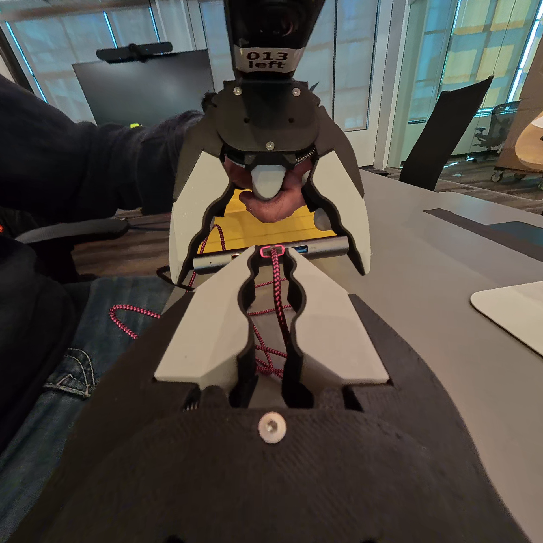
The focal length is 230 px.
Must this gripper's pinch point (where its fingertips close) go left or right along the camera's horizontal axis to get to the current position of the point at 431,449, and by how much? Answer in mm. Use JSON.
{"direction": "right", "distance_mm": 34}

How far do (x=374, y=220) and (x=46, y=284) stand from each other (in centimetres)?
62.5

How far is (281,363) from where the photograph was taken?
0.782 ft

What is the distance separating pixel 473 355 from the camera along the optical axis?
0.739 feet

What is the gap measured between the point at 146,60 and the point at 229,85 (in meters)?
3.950

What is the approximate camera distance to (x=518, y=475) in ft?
0.487

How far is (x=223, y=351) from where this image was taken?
7.1 cm

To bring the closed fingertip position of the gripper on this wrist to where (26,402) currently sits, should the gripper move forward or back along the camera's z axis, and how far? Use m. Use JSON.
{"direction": "forward", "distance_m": 0.068}

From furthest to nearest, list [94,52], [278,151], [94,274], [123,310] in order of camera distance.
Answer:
1. [94,52]
2. [94,274]
3. [123,310]
4. [278,151]

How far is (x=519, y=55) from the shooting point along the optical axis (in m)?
4.144

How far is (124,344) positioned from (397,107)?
5854 mm

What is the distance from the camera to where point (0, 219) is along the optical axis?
98.7 centimetres

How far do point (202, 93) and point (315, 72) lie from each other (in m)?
2.514

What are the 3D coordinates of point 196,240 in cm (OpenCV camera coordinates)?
(-5.2, -2.1, 15.8)

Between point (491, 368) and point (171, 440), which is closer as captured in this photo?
point (171, 440)

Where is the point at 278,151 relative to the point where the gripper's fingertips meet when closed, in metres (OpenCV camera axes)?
(0.005, -0.067, 0.004)

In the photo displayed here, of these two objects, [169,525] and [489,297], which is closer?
[169,525]

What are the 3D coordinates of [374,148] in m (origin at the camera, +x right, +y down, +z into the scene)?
(2.234, -2.675, 4.936)

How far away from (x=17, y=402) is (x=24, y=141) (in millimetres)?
278

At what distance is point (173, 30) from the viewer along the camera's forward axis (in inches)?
138.52

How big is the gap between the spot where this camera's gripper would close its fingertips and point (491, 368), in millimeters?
237

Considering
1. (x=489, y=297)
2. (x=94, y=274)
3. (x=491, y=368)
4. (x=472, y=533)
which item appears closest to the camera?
(x=472, y=533)

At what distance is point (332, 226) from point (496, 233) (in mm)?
471

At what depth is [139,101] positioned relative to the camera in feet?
9.858

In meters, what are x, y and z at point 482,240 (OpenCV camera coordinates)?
(0.389, -0.056, 0.419)

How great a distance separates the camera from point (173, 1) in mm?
3372

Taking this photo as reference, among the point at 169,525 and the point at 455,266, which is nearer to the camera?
the point at 169,525
